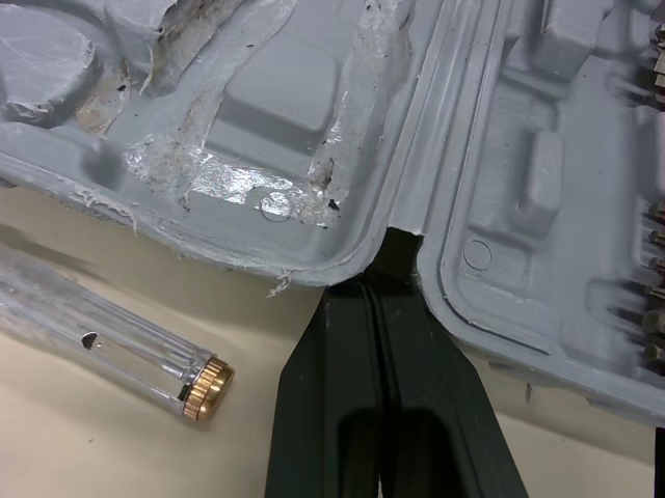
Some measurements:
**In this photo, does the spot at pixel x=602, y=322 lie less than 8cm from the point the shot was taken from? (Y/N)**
N

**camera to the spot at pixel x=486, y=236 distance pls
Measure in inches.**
4.2in

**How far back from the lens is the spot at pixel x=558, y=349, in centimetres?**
8.5cm

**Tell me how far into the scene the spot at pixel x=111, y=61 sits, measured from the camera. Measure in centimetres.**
9.9cm

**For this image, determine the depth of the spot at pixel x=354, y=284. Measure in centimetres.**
7.8cm

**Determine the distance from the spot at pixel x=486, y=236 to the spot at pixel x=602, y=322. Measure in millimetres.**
38mm

